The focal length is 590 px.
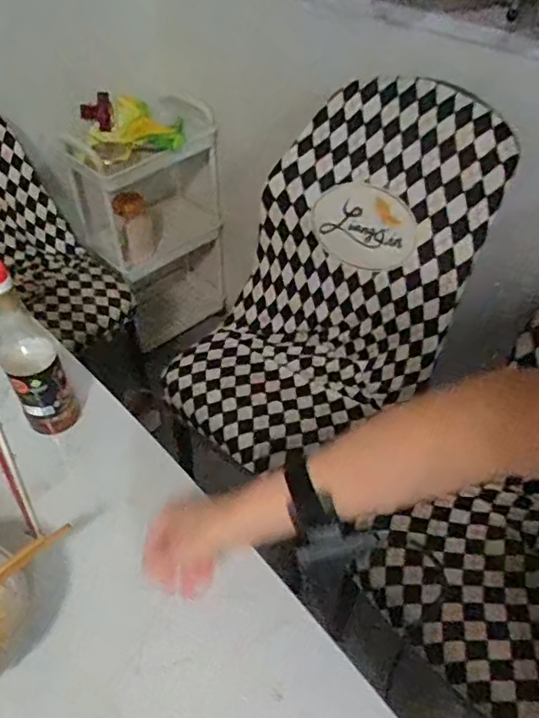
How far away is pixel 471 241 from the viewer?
3.298 feet

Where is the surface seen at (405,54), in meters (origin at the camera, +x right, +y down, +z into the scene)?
(0.245, -0.551, 1.207)

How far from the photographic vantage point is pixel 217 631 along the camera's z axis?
56.1cm

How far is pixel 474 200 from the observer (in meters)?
0.996

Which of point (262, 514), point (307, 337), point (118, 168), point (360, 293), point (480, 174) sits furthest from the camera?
point (118, 168)

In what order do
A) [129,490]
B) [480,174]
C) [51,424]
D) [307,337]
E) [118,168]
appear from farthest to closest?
1. [118,168]
2. [307,337]
3. [480,174]
4. [51,424]
5. [129,490]

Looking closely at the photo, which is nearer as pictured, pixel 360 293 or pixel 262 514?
pixel 262 514

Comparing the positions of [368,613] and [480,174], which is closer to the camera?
[368,613]

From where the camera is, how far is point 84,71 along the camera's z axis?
1528 millimetres

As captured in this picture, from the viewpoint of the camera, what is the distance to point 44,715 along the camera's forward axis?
0.494 metres

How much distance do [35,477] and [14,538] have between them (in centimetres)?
8.1

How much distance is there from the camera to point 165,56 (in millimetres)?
1519

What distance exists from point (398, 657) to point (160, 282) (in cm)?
146.9

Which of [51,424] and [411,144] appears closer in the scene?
[51,424]

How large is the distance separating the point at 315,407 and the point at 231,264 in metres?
0.878

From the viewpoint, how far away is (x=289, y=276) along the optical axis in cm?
124.0

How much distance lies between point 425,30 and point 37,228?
3.138ft

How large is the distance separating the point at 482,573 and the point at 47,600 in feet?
2.161

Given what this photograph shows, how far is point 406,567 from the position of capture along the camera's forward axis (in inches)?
35.78

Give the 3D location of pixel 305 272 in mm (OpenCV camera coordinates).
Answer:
(67, -162, 1203)

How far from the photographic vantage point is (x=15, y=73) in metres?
1.481

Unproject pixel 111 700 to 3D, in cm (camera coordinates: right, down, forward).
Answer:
(-15.1, 32.8, 51.4)

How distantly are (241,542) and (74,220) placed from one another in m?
1.395
